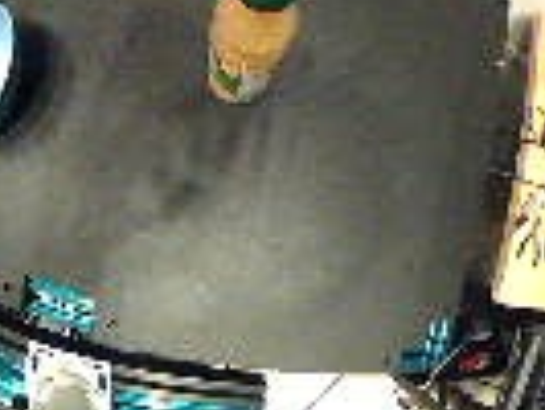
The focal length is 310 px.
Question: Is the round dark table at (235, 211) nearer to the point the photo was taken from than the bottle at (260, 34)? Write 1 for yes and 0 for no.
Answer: 0

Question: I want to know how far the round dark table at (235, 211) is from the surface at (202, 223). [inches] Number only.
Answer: 1.6

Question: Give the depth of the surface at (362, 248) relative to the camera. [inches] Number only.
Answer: 16.2

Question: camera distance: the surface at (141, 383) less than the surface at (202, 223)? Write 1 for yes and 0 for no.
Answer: 0

